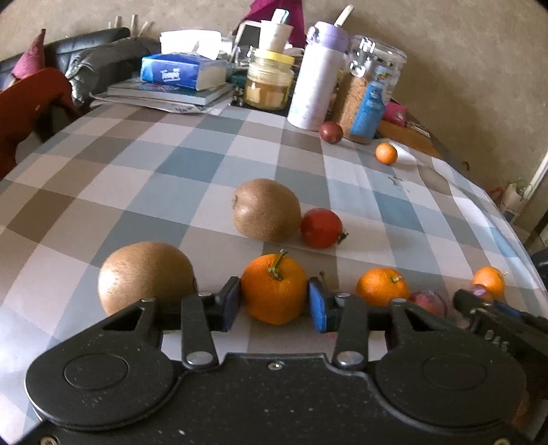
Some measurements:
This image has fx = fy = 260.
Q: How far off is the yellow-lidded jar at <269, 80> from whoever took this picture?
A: 41 centimetres
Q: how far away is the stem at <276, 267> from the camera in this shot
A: 14 centimetres
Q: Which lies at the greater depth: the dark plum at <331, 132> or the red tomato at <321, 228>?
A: the dark plum
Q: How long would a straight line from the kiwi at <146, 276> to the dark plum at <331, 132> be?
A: 35 centimetres
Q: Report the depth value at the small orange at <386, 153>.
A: 38 centimetres
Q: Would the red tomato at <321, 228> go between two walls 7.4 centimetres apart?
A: yes
